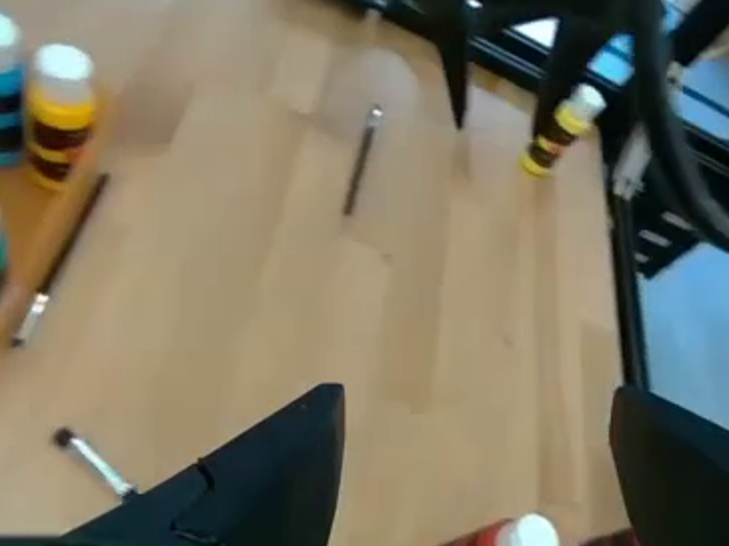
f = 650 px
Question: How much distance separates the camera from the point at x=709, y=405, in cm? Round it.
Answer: Approx. 184 cm.

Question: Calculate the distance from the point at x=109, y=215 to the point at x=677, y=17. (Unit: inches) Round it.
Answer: Approx. 23 in.

